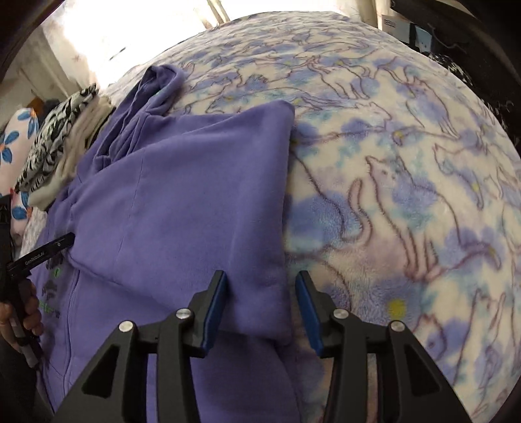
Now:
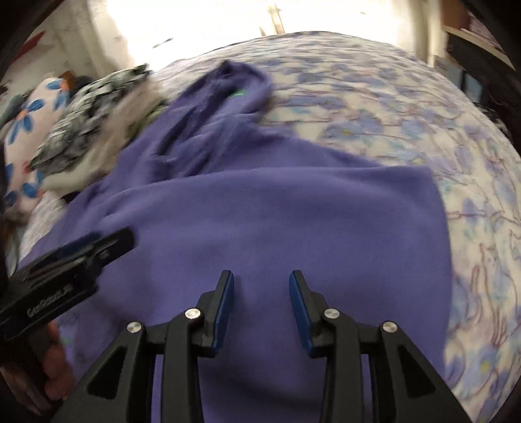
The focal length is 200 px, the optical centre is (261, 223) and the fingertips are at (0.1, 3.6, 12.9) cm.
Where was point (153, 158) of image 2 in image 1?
[96, 158]
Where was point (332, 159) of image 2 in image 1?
[201, 123]
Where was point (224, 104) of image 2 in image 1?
[145, 104]
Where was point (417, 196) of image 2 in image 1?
[257, 127]
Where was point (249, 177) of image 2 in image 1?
[140, 155]
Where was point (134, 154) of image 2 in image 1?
[88, 159]
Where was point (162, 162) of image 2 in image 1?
[102, 159]
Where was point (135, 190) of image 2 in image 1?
[85, 183]
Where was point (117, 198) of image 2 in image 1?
[76, 192]
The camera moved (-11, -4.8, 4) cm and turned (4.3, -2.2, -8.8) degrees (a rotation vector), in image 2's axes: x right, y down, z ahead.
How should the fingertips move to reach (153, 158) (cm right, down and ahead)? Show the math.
Match in image 1: (96, 158)
Lens distortion: too large to triangulate
Estimated depth ~ 20.8 cm
Right of the camera ~ -13.1 cm
Down from the camera ~ -8.0 cm
From the fingertips = (right, down, depth) - fingertips = (-13.1, -8.0, 20.8) - (0.1, 3.6, 12.9) = (-13.2, -11.6, 7.9) cm
Between the fingers? no
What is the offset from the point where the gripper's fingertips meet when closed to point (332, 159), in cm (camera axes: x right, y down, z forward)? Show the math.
Match in image 1: (201, 123)
Lens distortion: too large to triangulate
Estimated depth ~ 17.1 cm
Right of the camera ~ 6.7 cm
Down from the camera ~ -6.0 cm
From the fingertips = (right, down, depth) - fingertips = (6.7, -6.0, 17.1) - (0.1, 3.6, 12.9) = (6.6, -9.6, 4.2) cm
Between the fingers? no
